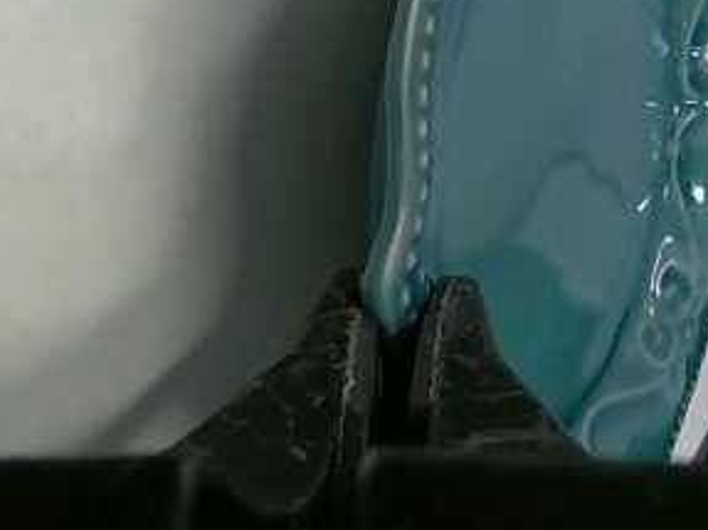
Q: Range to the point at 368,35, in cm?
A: 18.1 centimetres
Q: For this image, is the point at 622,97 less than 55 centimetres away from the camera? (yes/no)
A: yes
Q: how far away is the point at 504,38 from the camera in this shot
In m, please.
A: 0.191 metres
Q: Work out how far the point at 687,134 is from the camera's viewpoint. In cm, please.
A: 25.0 centimetres
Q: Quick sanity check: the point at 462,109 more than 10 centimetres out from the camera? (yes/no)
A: yes
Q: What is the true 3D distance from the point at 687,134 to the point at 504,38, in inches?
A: 3.3 inches
